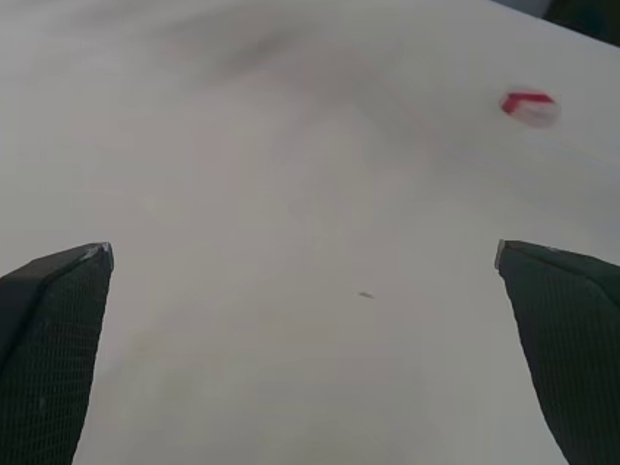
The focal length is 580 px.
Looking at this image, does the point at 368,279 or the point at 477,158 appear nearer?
the point at 368,279

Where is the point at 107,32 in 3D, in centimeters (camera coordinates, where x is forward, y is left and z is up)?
(35.8, 13.1, 13.0)

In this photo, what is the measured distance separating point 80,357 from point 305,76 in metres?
0.319

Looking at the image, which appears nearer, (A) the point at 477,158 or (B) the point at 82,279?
(B) the point at 82,279

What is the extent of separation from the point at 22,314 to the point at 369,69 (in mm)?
371

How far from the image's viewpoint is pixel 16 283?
0.243 ft

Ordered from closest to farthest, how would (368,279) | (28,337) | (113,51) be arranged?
(28,337)
(368,279)
(113,51)

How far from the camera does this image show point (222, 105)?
32.5cm

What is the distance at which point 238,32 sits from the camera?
403mm

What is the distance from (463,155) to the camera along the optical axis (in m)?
0.348

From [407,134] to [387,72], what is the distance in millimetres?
84

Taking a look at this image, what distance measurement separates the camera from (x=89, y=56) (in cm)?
33.0

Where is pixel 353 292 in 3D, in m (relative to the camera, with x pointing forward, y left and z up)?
(0.233, -0.017, -0.024)

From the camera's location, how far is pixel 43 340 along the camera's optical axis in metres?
0.070

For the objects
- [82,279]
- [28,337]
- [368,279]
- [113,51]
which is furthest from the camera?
[113,51]

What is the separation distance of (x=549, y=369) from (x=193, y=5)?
0.406 metres

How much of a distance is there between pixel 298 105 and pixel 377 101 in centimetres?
5.8

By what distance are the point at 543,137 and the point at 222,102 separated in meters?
0.215

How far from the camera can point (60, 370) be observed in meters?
0.075

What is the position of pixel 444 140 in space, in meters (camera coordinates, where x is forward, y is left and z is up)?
(0.356, -0.081, 0.056)

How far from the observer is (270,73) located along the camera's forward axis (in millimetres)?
368

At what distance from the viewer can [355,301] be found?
0.229m

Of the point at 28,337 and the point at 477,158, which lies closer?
the point at 28,337
